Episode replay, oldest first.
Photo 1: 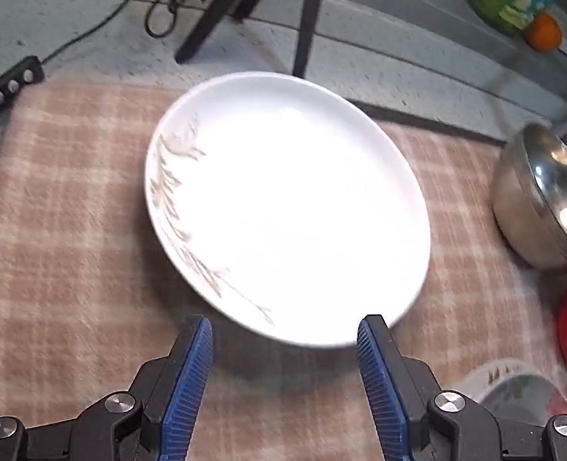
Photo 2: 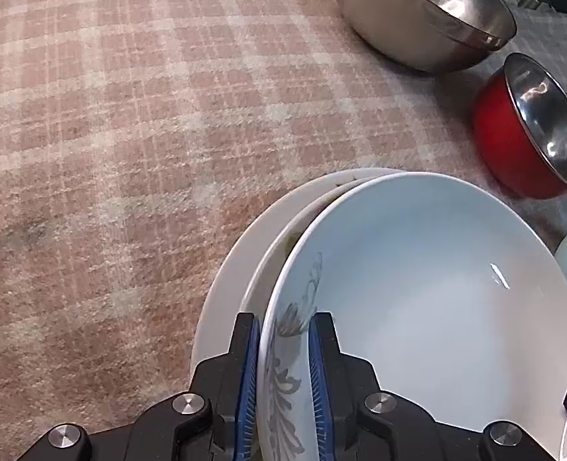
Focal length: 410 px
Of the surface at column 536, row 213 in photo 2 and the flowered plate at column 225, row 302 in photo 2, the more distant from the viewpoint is the surface at column 536, row 213 in photo 2.
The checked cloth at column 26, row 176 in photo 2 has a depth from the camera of 15.6 centimeters.
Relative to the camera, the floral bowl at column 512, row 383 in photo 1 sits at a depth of 22.2 centimeters.
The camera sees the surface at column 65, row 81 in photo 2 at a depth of 18.0 centimeters.
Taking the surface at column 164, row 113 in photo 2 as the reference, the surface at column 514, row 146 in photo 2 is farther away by 3.3 centimeters.
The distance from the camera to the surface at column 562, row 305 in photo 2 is 17.0 centimeters.
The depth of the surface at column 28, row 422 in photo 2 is 12.4 centimeters.
